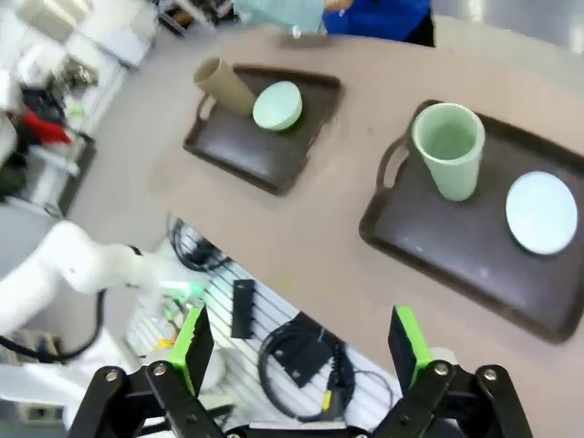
What depth would a depth sensor at the camera report for the point at x=282, y=205 in inches?
Answer: 26.1 inches
Estimate depth: the point at x=130, y=33. [inches]
Answer: 121.5 inches
how far away is the point at x=298, y=353 from the point at x=282, y=205
[inches]
Answer: 12.8 inches
What is the depth value of the point at x=401, y=231 in inches?
Answer: 20.8 inches
